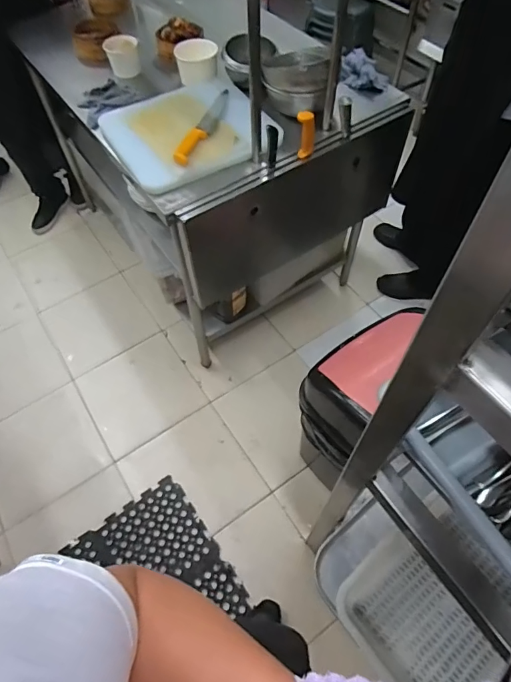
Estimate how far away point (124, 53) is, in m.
1.244
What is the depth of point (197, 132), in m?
1.081
